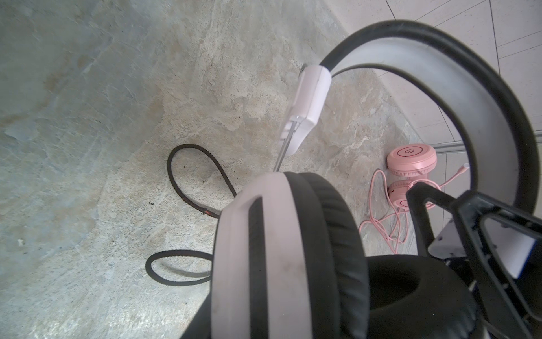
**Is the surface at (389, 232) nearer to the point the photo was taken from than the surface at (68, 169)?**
nope

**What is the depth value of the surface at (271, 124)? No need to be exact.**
287 millimetres

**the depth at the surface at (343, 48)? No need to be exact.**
114 millimetres

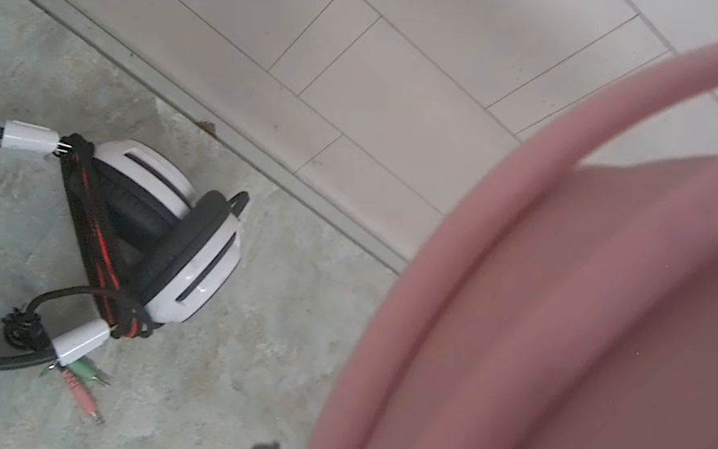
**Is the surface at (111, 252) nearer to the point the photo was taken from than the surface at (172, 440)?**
yep

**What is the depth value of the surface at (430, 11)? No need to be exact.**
423 millimetres

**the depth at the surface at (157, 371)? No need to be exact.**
421 millimetres

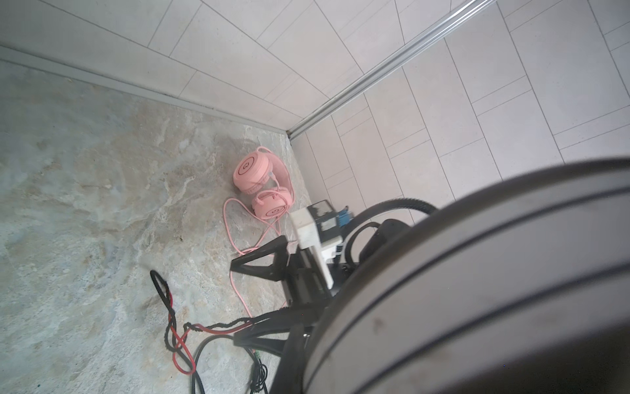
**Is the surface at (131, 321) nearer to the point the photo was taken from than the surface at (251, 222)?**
yep

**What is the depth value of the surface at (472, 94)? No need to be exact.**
610 millimetres

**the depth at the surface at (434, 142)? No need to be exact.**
670 millimetres

